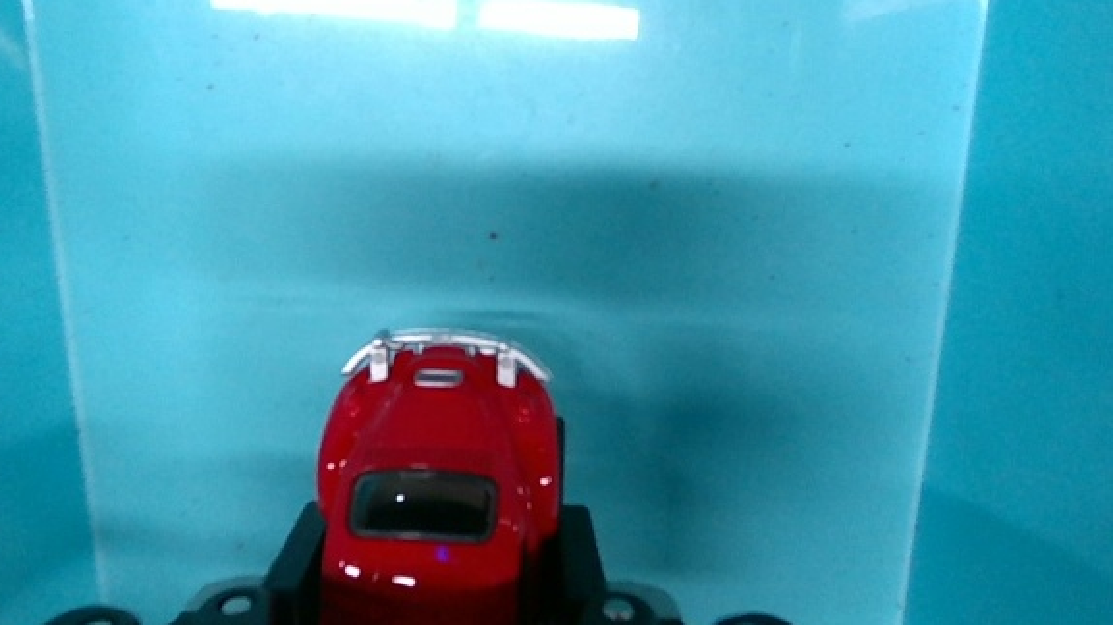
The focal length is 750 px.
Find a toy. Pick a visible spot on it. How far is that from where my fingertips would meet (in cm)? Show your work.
Where the fingertips would meet: pixel (451, 548), depth ≈ 16.4 cm
Toy: pixel (440, 508), depth ≈ 12.3 cm
Forward = object depth − fingertip depth = 12.3 − 16.4 = -4.1 cm
Right of the fingertips ≈ 0.1 cm
Down from the fingertips ≈ -2.2 cm
Total distance = √(forward² + right² + down²) = √((-4.1)² + 0.1² + (-2.2)²) = 4.7 cm
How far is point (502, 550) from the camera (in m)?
0.119
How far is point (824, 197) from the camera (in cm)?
17.9
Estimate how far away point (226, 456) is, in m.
0.198
